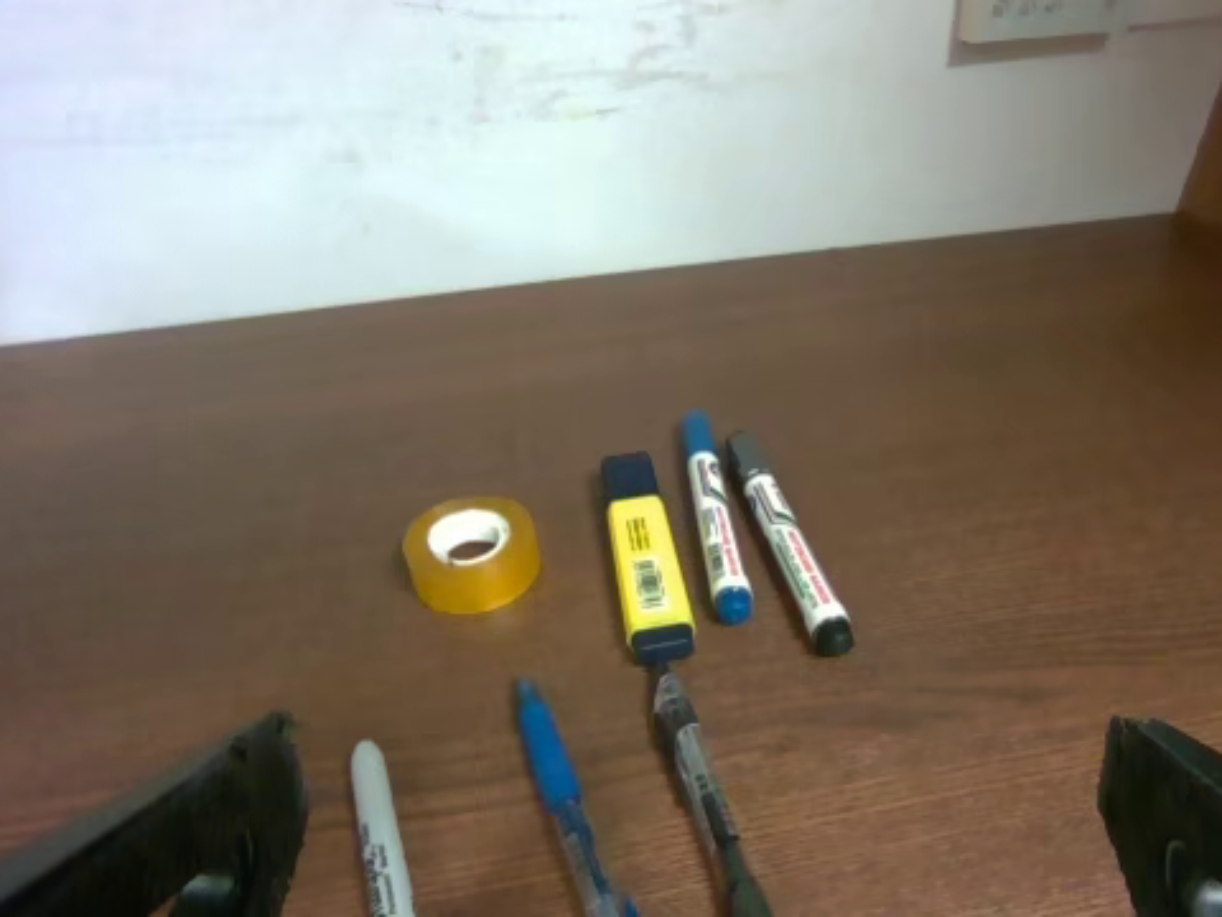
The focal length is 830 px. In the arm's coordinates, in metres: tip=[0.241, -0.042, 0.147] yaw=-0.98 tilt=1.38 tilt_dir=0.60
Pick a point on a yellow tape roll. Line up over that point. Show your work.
Yellow tape roll: at (467, 582)
Going straight down, the gripper lands: below the picture
Offset right in the picture ≈ -0.103 m
Offset up in the picture ≈ 0.181 m
Picture right, in the arm's axes = (cos(yaw), sin(yaw)) = (cos(-0.98), sin(-0.98)) = (0.557, -0.830)
Picture up, in the arm's axes = (-sin(yaw), cos(yaw)) = (0.830, 0.557)
Move = offset right × picture right + offset up × picture up = -0.103 × (0.557, -0.830) + 0.181 × (0.830, 0.557) = (0.093, 0.186) m
New position = tip + move = (0.241, -0.042) + (0.093, 0.186) = (0.334, 0.144) m
Length of the move = √(0.093² + 0.186²) = 0.208 m
Lined up to begin with (within 0.02 m)? 0.208 ≥ 0.02, so no
